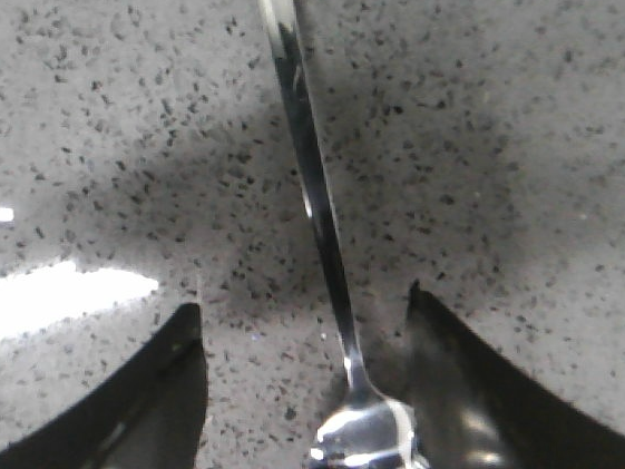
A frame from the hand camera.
If the end effector travels 5 centimeters straight along where it's pointed, does it stop short of the spoon? Yes or no?

no

how far to strafe and how far to raise or lower to aim at the spoon
A rough figure will do.

right 2 centimeters, down 5 centimeters

